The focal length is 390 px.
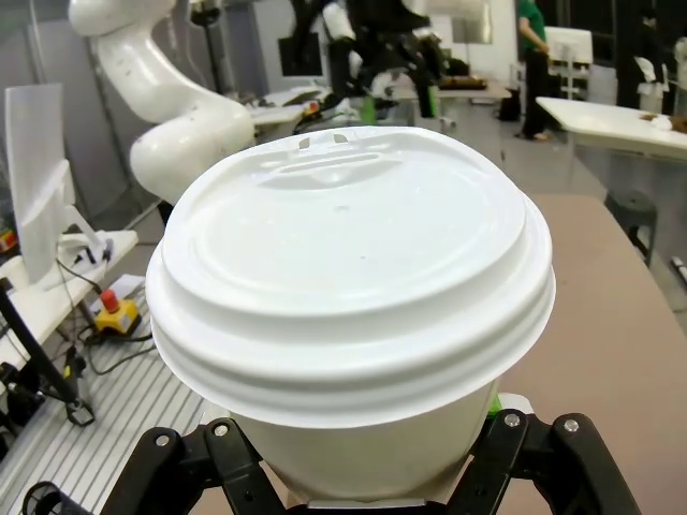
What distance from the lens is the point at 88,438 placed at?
53.9 cm

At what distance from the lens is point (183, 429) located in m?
0.553

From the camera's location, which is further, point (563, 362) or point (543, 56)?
point (543, 56)

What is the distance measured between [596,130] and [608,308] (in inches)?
41.73

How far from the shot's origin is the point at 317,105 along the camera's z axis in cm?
227.3

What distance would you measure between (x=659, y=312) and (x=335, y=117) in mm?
1940

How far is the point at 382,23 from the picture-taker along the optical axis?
13.56 inches

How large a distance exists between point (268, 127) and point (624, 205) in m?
1.999

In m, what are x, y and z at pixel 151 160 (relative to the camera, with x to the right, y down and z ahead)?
(-0.303, -0.167, 0.550)

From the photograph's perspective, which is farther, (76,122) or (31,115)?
(76,122)

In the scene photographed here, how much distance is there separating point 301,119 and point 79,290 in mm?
1689

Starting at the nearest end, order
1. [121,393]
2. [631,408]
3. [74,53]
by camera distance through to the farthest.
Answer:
[631,408], [121,393], [74,53]

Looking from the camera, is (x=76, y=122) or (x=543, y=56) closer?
(x=76, y=122)

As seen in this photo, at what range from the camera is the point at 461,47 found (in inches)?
196.09

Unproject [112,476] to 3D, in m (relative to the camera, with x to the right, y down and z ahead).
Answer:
(-0.366, 0.332, 0.476)

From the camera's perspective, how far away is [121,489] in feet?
0.233

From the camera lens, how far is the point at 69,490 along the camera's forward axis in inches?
17.49

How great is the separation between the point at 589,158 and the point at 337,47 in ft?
12.502

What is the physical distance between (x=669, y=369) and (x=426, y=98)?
451 mm

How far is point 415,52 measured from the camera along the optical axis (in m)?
0.392

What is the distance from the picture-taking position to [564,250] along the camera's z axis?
0.577 meters

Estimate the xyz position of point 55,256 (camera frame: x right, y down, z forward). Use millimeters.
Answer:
(-592, -20, 648)

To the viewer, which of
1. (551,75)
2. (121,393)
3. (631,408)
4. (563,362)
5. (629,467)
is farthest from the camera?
(551,75)
